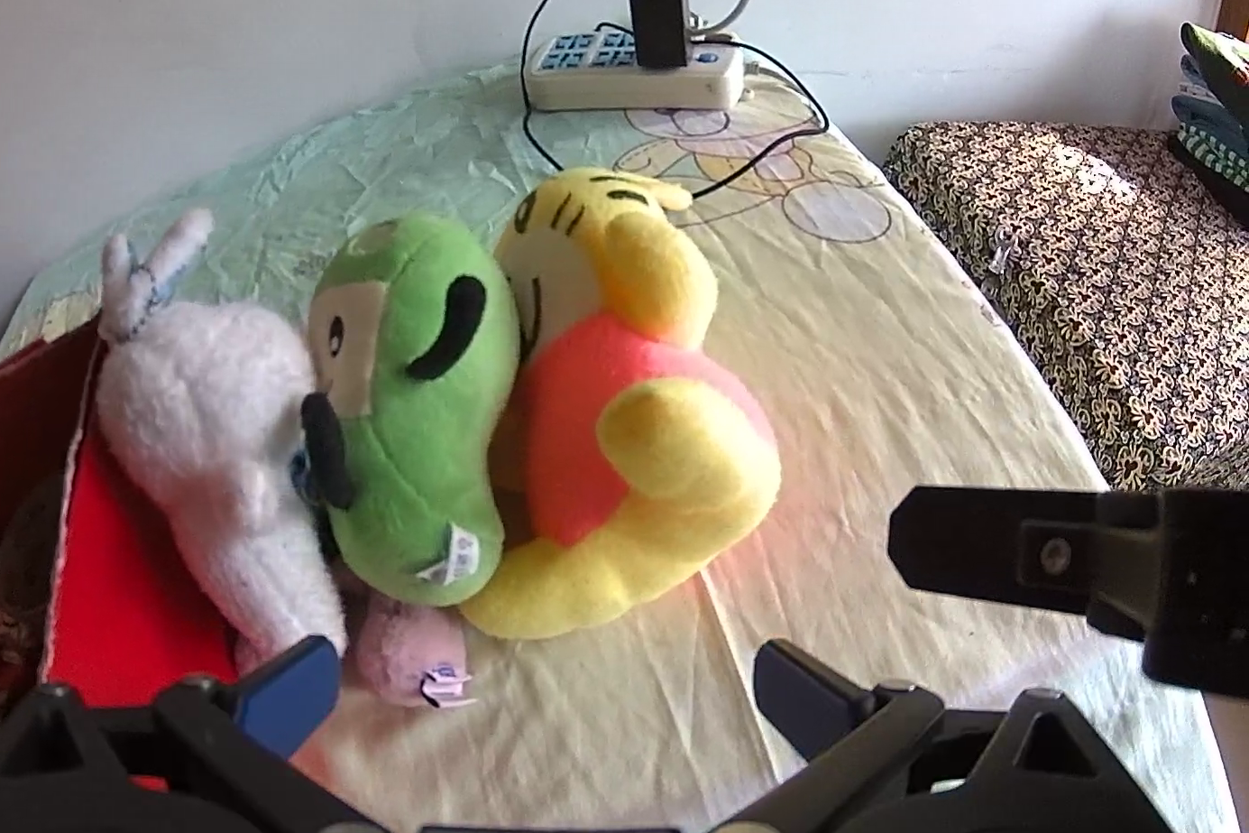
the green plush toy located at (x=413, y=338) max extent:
124 mm
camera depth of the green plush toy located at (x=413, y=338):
195 mm
